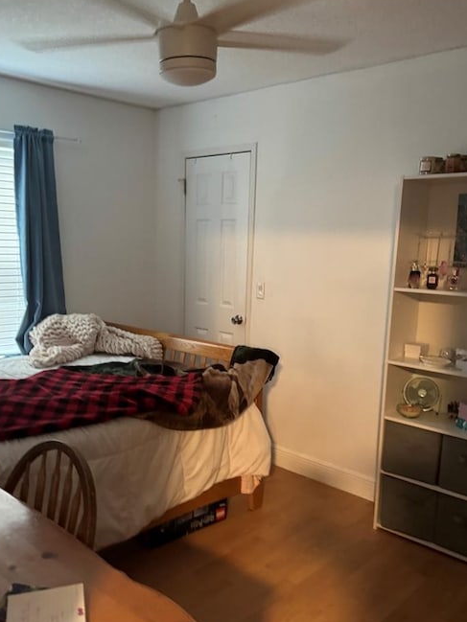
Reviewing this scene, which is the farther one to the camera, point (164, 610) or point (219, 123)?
point (219, 123)

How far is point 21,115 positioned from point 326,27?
6.80 ft

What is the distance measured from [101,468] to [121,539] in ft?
1.04

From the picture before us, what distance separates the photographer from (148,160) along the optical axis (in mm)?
4432

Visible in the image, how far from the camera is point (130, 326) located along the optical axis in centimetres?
406

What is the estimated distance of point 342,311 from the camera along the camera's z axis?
11.1ft

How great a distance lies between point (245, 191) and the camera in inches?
151

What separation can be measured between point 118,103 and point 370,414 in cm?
280

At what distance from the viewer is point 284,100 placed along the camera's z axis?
3583 millimetres

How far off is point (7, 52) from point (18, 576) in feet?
9.12

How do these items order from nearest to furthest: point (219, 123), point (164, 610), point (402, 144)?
point (164, 610)
point (402, 144)
point (219, 123)

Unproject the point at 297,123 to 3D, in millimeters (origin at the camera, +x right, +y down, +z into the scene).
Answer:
(390, -1142, 3534)

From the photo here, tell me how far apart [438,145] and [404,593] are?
7.08 ft

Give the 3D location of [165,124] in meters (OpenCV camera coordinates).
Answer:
(-0.52, -1.42, 4.38)

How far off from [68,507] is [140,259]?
2.92 m

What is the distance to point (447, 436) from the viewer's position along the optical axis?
2.71 m

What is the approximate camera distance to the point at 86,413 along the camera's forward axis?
7.81 feet

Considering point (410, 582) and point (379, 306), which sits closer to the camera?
point (410, 582)

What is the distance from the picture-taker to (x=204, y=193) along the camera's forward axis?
412 cm

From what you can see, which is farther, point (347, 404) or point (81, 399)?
point (347, 404)

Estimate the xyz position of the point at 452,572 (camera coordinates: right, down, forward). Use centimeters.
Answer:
(101, 121, 260)

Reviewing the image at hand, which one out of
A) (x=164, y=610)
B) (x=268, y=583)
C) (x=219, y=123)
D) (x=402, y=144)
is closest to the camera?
(x=164, y=610)

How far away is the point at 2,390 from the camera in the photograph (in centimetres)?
262
